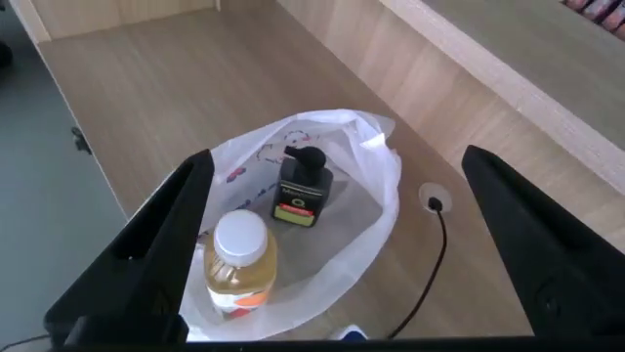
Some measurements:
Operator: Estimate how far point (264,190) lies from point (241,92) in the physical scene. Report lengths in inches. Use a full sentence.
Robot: The estimated distance from point (264,190) to point (241,92) is 8.0 in.
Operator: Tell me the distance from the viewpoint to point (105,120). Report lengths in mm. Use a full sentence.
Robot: The distance from the camera to point (105,120) is 471 mm.
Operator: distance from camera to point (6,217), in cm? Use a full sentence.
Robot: The distance between the lens and point (6,217) is 98.6 cm.
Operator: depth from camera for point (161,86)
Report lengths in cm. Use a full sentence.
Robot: In camera coordinates, point (161,86) has a depth of 52.9 cm.
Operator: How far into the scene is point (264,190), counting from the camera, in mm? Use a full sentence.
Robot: Measured from the camera, point (264,190) is 451 mm away.
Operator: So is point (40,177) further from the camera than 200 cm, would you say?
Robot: no
